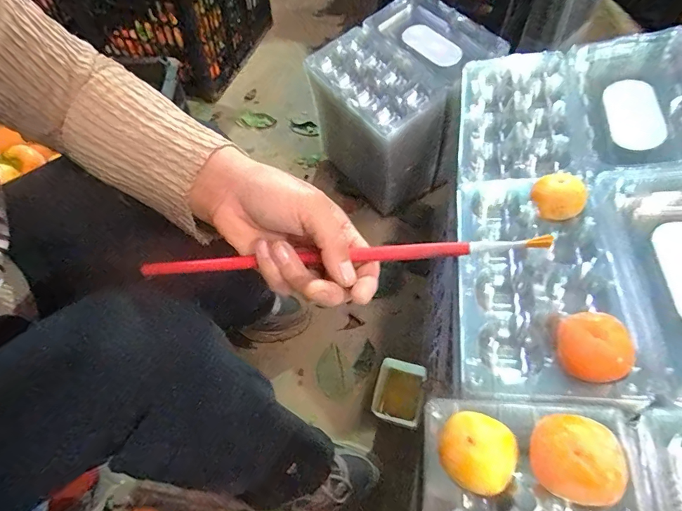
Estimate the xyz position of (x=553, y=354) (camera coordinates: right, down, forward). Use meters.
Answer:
(0.185, 0.086, 0.341)

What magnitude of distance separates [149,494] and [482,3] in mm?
1058

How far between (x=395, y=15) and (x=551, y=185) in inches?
22.26

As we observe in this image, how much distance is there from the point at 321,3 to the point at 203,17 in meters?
0.694

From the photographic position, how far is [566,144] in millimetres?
516

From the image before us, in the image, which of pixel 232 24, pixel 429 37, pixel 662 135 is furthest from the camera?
pixel 232 24

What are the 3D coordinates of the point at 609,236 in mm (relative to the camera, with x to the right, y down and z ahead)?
(283, -20, 413)

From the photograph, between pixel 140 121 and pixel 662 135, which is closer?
pixel 140 121

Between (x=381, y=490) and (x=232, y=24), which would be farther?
(x=232, y=24)

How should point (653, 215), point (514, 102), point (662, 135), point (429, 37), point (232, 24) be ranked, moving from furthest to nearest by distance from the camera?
1. point (232, 24)
2. point (429, 37)
3. point (514, 102)
4. point (662, 135)
5. point (653, 215)

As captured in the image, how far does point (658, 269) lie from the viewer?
396mm

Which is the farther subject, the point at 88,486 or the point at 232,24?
the point at 232,24

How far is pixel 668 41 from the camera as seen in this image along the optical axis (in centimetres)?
54.0

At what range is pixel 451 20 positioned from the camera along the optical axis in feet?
2.578

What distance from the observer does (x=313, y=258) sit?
275 millimetres

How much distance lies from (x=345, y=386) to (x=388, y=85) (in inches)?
22.16

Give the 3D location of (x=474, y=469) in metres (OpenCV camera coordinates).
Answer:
(0.093, 0.149, 0.274)

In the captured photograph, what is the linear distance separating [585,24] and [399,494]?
1.489 meters

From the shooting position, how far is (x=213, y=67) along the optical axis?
1.110 metres

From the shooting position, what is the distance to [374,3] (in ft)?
5.201

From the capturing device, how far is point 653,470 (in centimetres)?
25.2

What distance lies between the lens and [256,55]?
1.282 m

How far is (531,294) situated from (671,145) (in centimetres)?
29.7
